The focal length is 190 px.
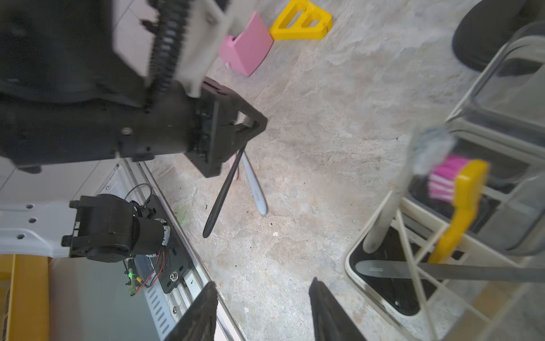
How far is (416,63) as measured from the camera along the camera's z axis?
0.280 m

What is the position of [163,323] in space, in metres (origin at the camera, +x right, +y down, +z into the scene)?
(-0.177, 0.234, 0.336)

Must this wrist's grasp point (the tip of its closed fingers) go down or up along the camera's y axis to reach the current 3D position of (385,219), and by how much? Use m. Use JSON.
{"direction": "up", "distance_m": 0.022}

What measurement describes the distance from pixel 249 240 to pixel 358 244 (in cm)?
16.3

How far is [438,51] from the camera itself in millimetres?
270

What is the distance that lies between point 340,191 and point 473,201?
19.1 centimetres

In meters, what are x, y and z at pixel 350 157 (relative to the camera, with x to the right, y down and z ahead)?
(0.127, -0.031, 0.282)

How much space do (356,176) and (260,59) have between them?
1.042 feet

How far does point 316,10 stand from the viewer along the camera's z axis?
0.375m

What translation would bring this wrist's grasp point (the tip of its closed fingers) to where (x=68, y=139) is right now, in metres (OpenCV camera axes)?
(-0.109, -0.072, 0.010)

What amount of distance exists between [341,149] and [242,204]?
7.29 inches

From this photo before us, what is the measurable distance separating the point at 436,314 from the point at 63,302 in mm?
767

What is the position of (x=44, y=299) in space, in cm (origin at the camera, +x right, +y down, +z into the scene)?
(-57.5, 29.0, 49.8)

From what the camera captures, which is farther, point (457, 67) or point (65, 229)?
point (65, 229)

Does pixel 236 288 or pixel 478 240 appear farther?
pixel 236 288

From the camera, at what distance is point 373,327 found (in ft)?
0.707

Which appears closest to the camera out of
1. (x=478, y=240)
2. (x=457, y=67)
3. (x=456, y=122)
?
(x=478, y=240)

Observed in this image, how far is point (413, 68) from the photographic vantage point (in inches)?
11.02

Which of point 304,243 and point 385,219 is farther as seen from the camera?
point 304,243

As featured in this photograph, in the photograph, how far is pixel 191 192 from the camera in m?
0.407

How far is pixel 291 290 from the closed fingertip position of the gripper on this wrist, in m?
0.196

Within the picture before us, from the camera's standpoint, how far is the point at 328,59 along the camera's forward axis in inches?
13.88

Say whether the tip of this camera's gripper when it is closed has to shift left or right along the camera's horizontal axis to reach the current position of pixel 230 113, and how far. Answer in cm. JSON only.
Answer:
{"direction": "left", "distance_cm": 2.9}

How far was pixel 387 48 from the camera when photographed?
1.007 feet

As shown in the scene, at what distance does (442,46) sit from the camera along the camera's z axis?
269mm

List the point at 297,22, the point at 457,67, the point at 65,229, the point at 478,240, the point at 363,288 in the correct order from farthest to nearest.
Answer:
the point at 297,22 > the point at 65,229 > the point at 457,67 > the point at 363,288 > the point at 478,240

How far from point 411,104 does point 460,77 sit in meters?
0.059
